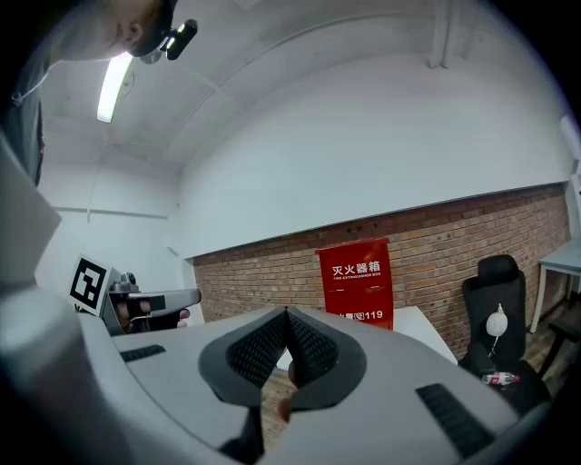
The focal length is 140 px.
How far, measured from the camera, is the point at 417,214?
0.767m

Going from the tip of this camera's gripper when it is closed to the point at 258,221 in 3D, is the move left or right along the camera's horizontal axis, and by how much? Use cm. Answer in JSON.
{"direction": "left", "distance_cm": 28.2}

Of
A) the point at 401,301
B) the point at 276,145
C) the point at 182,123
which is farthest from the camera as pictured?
the point at 182,123

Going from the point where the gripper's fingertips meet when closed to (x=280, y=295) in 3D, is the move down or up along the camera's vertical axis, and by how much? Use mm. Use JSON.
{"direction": "down", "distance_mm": 538}

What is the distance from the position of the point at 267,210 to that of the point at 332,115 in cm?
99.4

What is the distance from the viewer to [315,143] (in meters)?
0.985

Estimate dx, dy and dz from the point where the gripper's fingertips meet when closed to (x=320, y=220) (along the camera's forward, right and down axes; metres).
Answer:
(0.848, 0.221, -0.148)

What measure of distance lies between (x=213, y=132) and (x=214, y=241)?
163.2 cm

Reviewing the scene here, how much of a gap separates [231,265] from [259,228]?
2.267ft

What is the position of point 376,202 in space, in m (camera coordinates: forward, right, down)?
(0.793, 0.553, -0.204)

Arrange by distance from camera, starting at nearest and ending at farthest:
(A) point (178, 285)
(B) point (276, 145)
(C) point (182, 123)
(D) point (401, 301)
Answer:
(D) point (401, 301) < (B) point (276, 145) < (C) point (182, 123) < (A) point (178, 285)

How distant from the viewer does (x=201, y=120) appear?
1354mm

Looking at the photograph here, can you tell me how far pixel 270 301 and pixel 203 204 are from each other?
57.64 inches

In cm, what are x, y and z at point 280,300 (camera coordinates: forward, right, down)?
(124.0, -10.2, 63.9)

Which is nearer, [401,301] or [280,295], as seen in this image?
[401,301]

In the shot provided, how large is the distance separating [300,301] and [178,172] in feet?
9.699

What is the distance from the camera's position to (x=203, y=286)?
1848mm

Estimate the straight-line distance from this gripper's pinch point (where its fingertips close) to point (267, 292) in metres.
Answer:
1.336

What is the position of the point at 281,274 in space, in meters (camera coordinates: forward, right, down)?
(1.236, -0.081, 0.380)

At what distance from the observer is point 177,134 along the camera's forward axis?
141.3 cm

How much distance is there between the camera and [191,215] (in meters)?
1.789

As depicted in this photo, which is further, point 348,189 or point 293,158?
point 293,158

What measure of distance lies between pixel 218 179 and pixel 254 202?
73.2 cm

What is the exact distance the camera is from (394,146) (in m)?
0.726

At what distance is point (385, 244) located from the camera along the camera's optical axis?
54.9 centimetres

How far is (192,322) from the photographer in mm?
1753

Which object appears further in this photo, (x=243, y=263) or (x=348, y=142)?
(x=243, y=263)
